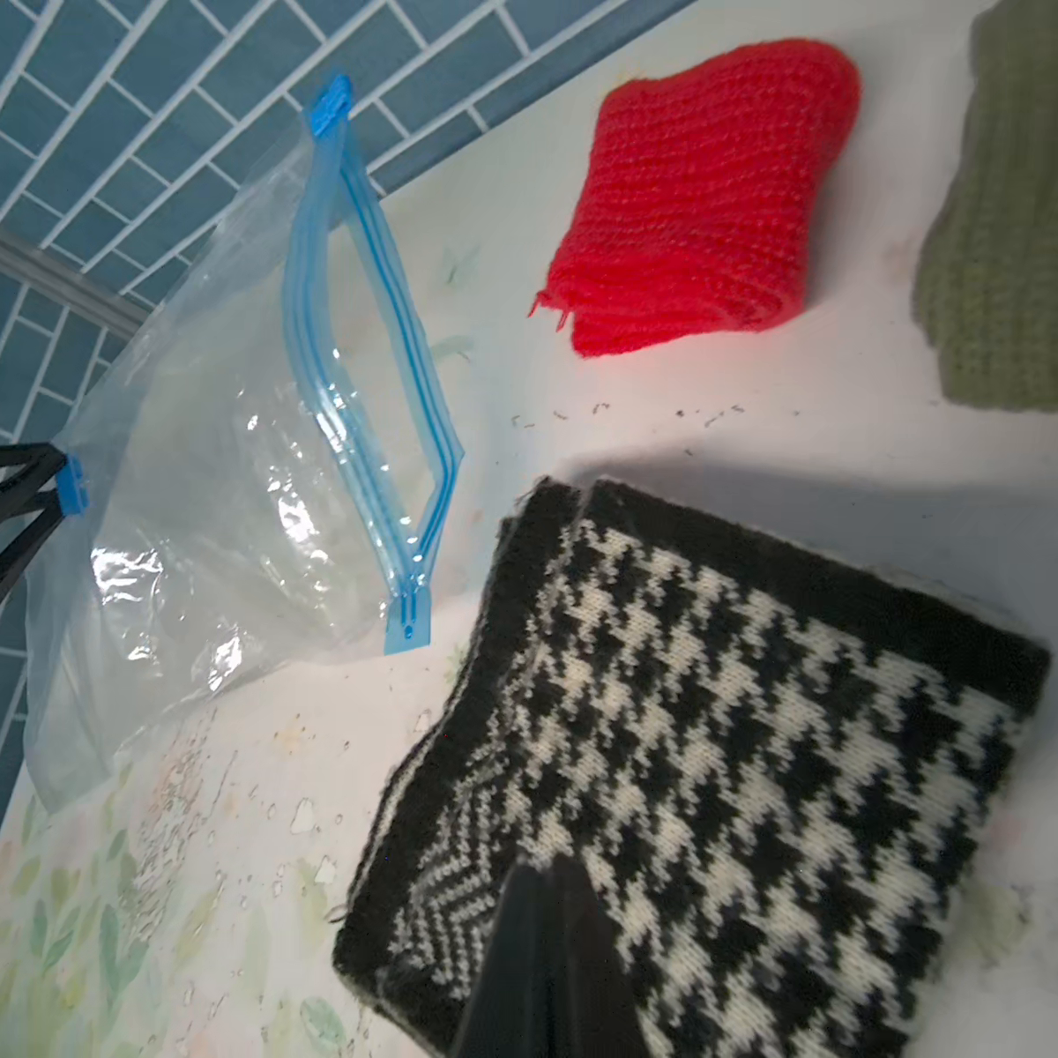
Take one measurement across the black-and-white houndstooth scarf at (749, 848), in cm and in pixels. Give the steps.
True span ≈ 17.8 cm
Edges: (434, 728), (944, 923)
Apparent span = sqrt((944 - 434)^2 + (923 - 728)^2) = 546 px
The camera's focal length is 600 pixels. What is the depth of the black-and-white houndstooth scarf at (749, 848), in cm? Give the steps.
Distance = focal length * true span / apparent span = 600 * 17.8 / 546 = 19.6 cm
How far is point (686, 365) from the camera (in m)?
0.281
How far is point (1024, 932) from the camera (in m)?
0.162
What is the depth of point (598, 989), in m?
0.067
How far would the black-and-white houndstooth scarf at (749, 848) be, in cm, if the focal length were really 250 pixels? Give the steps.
Distance = focal length * true span / apparent span = 250 * 17.8 / 546 = 8.2 cm
